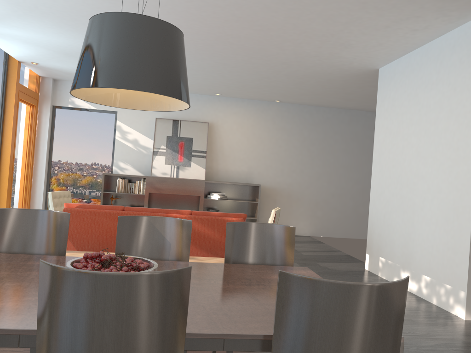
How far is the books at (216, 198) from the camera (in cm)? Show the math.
Edge pixels: (206, 198), (227, 198)
Actual size ≈ 46.7 cm
Size in pixels = 227 − 206 = 21 px
Focal length ≈ 410 px
Distance = focal length × actual size / size in pixels = 410 × 46.7 / 21 = 911.8 cm
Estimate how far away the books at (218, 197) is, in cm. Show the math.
Edge pixels: (206, 197), (227, 198)
Actual size ≈ 45.4 cm
Size in pixels = √((227 − 206)² + (198 − 197)²) = 21 px
Distance = focal length × actual size / size in pixels = 410 × 45.4 / 21 = 886.4 cm
